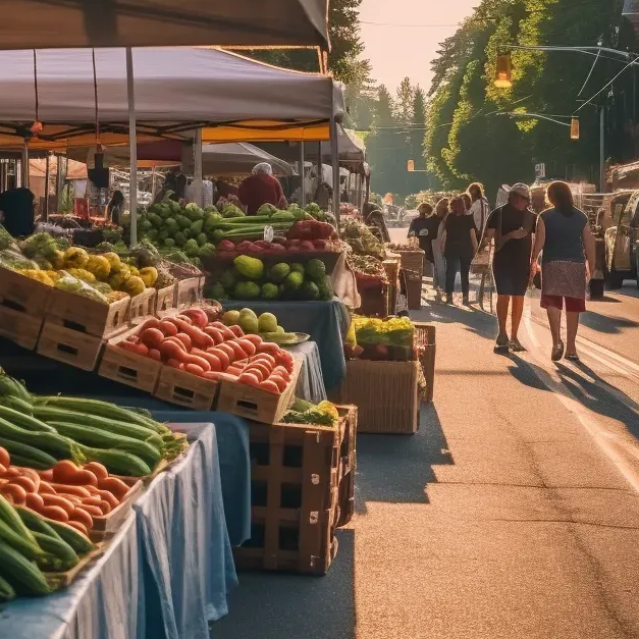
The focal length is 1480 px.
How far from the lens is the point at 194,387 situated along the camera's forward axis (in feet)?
24.1

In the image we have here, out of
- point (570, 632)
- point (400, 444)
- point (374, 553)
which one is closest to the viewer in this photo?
point (570, 632)

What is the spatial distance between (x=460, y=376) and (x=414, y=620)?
917cm

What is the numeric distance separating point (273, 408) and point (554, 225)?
32.0ft

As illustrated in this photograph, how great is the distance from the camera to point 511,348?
18.1m

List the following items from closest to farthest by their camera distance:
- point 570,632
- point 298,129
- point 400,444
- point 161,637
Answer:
1. point 161,637
2. point 570,632
3. point 400,444
4. point 298,129

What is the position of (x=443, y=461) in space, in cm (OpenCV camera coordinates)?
(89, 101, 1064)

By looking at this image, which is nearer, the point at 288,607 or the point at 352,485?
the point at 288,607

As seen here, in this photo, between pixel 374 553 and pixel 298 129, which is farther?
pixel 298 129

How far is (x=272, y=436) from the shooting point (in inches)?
290

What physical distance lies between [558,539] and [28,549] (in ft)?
15.9

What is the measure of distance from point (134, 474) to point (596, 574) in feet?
10.1

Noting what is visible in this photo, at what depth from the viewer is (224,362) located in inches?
312

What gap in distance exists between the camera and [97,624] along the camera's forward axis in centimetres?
392

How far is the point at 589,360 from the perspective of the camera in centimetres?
1710

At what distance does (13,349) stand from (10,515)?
13.6ft

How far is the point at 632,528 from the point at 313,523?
215cm

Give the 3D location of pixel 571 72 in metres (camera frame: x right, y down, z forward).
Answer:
(12.80, -12.56, 75.95)

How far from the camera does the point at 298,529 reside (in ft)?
24.2

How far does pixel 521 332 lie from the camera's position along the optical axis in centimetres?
2083

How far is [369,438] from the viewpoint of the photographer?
1176cm

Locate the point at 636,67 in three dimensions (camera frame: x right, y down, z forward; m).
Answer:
(16.19, -12.88, 76.49)

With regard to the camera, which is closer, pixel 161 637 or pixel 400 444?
pixel 161 637
